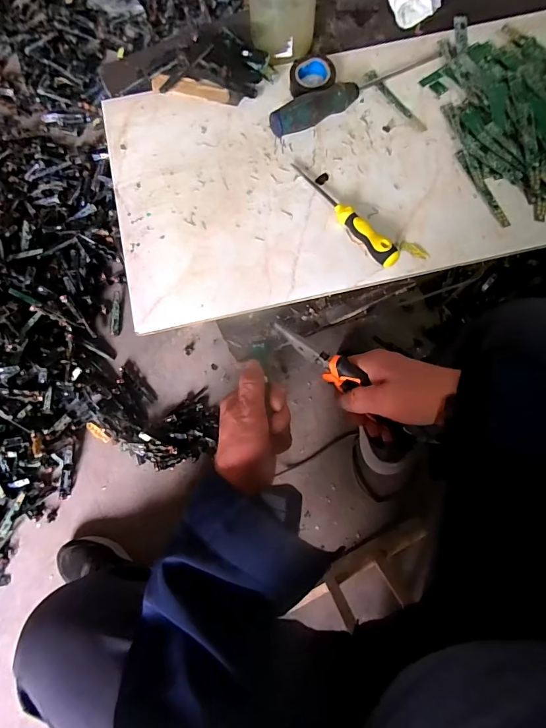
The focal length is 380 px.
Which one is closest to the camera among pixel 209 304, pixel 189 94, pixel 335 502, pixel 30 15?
pixel 209 304

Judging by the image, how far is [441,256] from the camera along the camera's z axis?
15.40 inches

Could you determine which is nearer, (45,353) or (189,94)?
(189,94)

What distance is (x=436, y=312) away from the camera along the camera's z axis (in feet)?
2.651

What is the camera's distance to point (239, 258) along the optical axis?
0.393 meters

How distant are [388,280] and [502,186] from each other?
0.163 meters

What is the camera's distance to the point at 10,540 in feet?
2.409

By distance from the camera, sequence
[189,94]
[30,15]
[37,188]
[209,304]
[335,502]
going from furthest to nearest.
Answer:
[30,15], [37,188], [335,502], [189,94], [209,304]

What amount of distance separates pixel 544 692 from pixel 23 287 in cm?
91.6

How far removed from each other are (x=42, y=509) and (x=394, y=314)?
826 millimetres

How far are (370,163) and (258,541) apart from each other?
0.393m

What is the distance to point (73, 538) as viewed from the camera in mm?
736

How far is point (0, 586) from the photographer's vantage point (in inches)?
28.22

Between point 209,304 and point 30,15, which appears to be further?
point 30,15

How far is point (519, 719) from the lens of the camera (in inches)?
9.70

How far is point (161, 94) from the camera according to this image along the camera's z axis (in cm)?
43.2

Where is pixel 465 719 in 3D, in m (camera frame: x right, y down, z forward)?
(0.133, 0.245, 0.262)

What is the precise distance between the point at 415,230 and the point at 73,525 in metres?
0.790

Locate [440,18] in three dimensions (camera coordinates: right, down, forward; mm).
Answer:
(201, -414, 455)

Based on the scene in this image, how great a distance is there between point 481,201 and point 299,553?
392mm

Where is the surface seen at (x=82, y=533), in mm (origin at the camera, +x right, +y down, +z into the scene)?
(-375, 332, 746)

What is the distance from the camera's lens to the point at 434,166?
0.413 meters

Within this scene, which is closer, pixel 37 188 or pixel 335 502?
pixel 335 502
